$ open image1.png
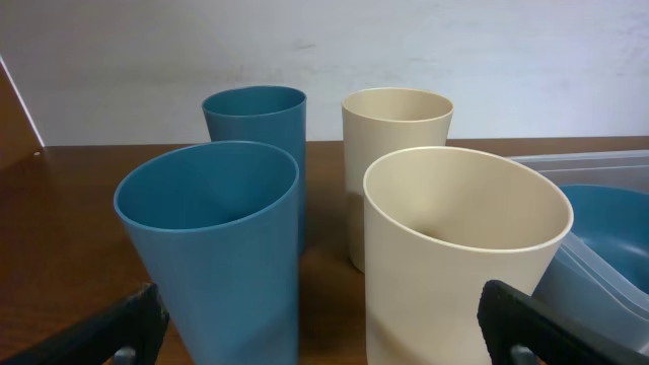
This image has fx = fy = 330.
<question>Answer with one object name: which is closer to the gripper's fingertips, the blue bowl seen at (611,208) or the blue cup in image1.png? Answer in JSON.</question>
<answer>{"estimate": "blue cup"}</answer>
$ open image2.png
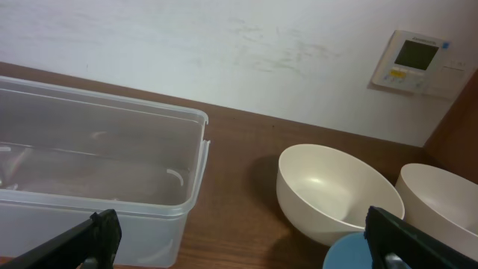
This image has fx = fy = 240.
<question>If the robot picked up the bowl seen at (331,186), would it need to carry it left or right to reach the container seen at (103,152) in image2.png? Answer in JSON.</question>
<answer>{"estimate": "left"}</answer>
